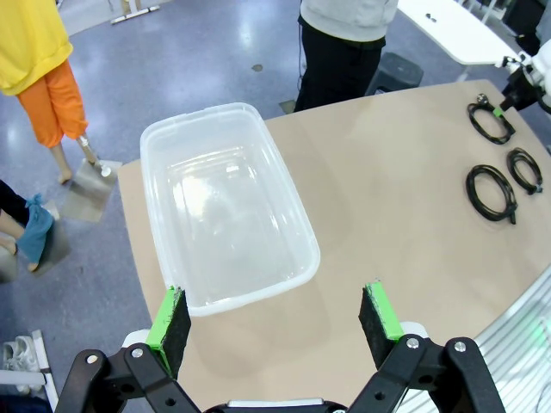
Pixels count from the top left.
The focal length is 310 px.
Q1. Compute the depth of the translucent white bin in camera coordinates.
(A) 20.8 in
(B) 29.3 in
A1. A

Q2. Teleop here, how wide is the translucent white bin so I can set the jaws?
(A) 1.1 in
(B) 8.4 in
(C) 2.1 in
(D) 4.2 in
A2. B

